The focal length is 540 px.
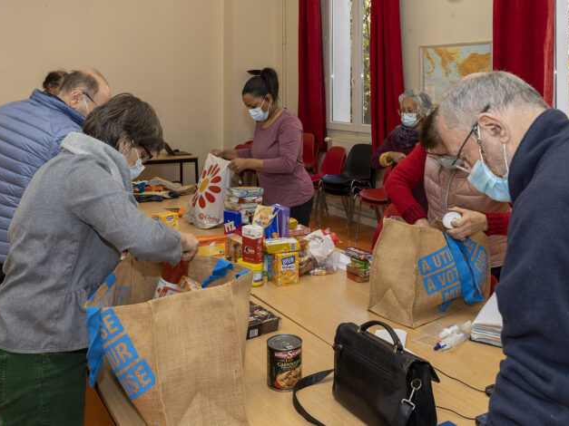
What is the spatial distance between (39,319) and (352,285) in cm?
121

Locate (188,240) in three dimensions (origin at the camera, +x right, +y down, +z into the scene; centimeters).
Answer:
(-28, 8, 159)

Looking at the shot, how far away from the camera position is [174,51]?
683 cm

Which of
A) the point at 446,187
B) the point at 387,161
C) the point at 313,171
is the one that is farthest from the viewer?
the point at 313,171

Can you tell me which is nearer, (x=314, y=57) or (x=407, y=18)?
(x=407, y=18)

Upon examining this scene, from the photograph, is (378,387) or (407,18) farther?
(407,18)

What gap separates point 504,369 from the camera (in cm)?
94

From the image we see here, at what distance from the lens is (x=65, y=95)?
225 centimetres

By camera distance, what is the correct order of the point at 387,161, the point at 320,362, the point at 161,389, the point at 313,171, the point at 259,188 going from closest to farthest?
the point at 161,389
the point at 320,362
the point at 259,188
the point at 387,161
the point at 313,171

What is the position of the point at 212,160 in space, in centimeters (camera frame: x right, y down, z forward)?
(-42, -30, 318)

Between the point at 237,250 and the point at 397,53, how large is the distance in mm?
3740

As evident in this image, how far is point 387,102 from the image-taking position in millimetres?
5446

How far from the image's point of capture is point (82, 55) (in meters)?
6.29

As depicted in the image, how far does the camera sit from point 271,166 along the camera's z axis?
3.18 meters

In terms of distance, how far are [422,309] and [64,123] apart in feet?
4.87

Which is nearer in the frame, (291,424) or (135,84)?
(291,424)

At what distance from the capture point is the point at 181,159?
20.5ft

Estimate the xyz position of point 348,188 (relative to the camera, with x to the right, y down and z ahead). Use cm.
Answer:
(66, -26, 561)

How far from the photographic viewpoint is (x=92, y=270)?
4.79ft

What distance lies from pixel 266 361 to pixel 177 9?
20.0ft

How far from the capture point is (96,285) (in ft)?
4.85

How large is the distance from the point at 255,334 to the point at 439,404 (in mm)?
625

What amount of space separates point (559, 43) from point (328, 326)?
3590mm
